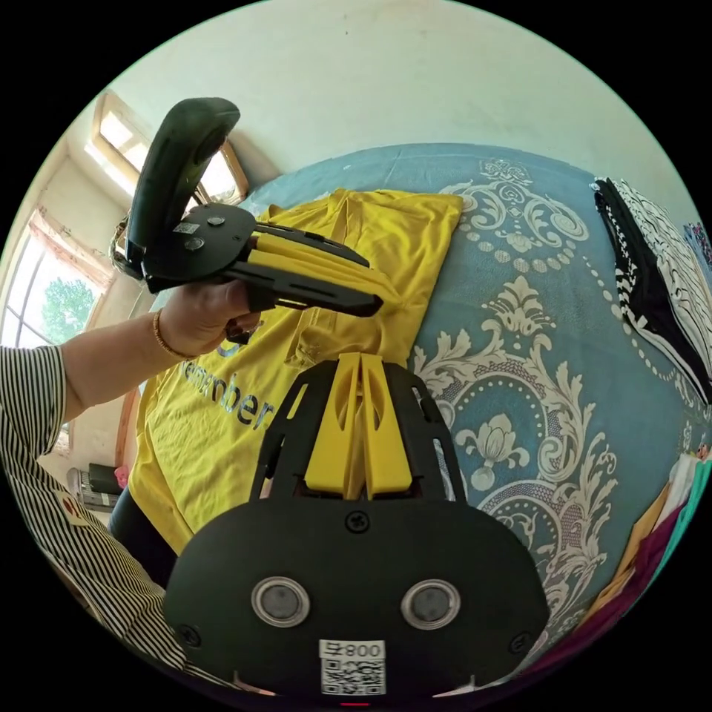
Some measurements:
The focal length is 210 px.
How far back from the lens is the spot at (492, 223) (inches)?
9.7
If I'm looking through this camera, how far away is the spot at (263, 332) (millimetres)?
325
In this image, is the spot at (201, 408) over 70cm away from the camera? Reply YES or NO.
NO
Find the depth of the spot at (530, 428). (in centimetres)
15.2
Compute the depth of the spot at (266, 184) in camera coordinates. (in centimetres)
77.0
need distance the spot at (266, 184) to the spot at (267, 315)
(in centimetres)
98.5
